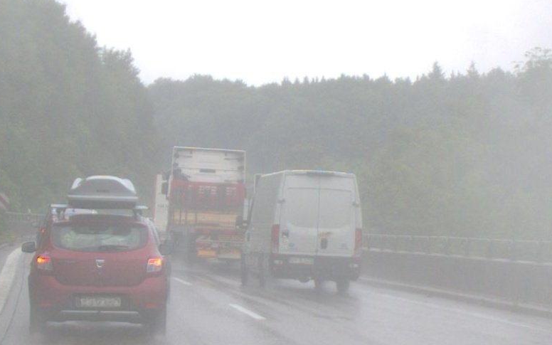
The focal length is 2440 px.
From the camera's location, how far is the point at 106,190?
29258 millimetres

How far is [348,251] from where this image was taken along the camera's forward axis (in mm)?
50902

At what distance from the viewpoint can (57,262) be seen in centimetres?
2910

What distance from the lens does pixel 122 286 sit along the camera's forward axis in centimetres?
2893

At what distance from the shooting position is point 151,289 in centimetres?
2905

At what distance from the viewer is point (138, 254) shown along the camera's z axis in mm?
28989

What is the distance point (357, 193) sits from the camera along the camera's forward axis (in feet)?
167

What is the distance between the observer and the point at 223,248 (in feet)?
227
